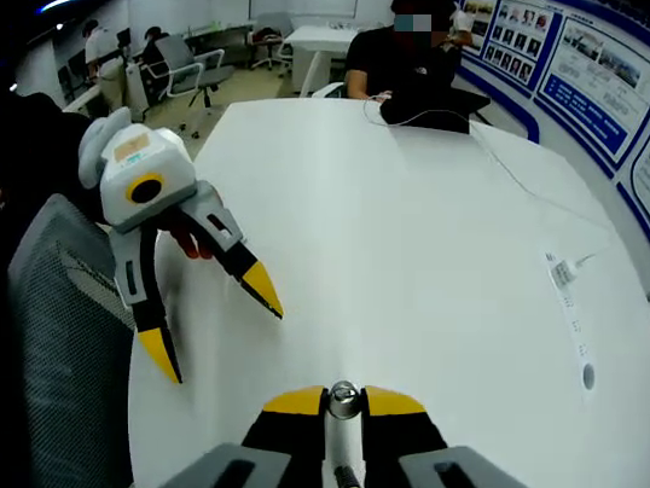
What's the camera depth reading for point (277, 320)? 9.2 in.
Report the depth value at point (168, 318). 8.9 in.
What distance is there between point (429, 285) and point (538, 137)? 102.1 in.
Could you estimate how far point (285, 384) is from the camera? 7.8 in.
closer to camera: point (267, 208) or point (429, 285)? Point (429, 285).
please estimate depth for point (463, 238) 12.1 in.
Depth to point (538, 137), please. 64.8 in.
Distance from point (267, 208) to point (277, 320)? 5.9 in.
